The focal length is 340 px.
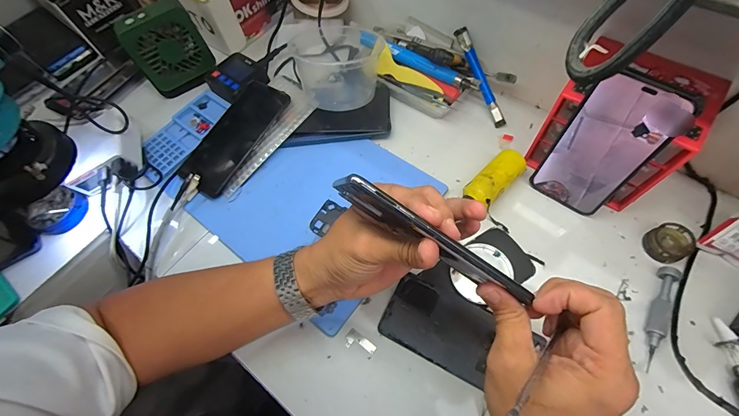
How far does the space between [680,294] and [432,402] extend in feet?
0.904

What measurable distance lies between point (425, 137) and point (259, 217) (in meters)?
0.245

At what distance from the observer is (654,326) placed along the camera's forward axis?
1.074 ft

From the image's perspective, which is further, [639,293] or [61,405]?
[639,293]

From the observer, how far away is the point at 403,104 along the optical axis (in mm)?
489

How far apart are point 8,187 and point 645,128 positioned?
22.90 inches

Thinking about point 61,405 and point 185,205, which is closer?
point 61,405

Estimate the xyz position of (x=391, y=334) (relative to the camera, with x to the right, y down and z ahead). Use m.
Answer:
(0.023, 0.131, 0.349)

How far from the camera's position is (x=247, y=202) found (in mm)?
426

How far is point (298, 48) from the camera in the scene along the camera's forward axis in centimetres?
52.0

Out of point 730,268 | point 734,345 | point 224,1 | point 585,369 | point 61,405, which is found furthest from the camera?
point 224,1

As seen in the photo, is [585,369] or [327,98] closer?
[585,369]

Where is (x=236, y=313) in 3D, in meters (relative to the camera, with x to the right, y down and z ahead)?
(-0.119, 0.095, 0.302)

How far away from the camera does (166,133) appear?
474 millimetres

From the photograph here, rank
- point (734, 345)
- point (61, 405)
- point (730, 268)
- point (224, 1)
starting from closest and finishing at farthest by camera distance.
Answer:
point (61, 405) < point (734, 345) < point (730, 268) < point (224, 1)

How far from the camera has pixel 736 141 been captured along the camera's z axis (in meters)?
0.358

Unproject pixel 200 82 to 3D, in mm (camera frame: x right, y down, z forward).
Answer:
(-262, -194, 520)

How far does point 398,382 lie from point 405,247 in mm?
169

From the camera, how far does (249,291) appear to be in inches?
11.93

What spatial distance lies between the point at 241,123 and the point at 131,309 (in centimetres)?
25.0

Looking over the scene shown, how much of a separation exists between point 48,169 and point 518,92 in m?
0.554

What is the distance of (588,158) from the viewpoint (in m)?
0.345

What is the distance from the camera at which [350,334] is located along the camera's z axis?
0.352m
